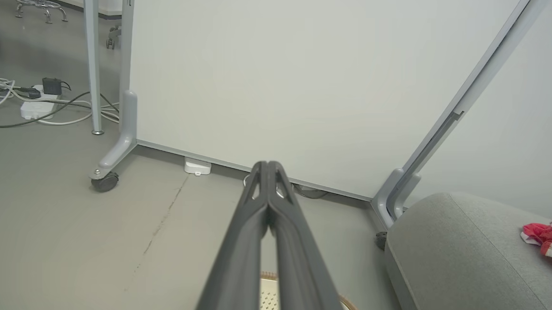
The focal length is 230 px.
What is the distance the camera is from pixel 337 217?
89.7 centimetres

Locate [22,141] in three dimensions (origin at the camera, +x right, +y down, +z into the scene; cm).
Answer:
(-82.3, -4.3, 70.9)

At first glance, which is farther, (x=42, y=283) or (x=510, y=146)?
(x=510, y=146)

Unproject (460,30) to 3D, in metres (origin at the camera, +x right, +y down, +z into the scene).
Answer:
(0.508, -0.343, 0.616)

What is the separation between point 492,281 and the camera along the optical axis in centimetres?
41.1

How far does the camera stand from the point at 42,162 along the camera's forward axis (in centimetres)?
66.8

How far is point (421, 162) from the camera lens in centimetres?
85.3

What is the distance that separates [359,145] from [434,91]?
277mm

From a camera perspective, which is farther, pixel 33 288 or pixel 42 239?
pixel 42 239

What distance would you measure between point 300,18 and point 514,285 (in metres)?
0.717

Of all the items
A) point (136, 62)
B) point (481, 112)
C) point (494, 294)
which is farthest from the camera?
point (481, 112)

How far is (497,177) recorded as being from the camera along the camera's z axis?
2.922ft

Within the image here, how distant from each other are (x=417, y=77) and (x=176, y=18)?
27.68 inches

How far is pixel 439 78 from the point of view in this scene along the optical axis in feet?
2.258

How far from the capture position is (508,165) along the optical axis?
855 millimetres

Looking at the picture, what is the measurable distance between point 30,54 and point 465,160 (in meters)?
2.320

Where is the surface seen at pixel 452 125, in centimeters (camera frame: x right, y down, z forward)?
(59.6, -10.0, 77.2)

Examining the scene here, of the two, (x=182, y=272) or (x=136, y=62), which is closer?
(x=182, y=272)

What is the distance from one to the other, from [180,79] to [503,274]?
86.8 centimetres

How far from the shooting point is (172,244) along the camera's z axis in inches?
23.61

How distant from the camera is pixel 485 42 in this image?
631 mm

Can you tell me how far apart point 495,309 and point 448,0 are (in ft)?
2.307

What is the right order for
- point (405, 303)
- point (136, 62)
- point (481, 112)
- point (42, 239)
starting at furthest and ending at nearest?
point (481, 112) → point (136, 62) → point (405, 303) → point (42, 239)
